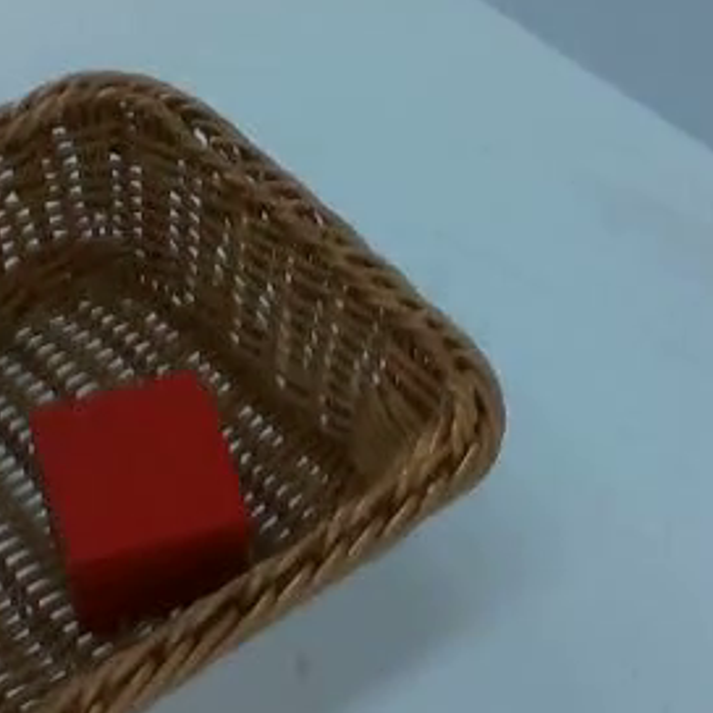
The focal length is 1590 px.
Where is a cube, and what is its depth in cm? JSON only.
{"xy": [142, 499], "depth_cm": 51.5}
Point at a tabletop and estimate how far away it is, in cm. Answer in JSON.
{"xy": [711, 549], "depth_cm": 65.0}
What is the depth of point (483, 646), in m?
0.612
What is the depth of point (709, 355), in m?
0.729
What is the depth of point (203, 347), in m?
0.633
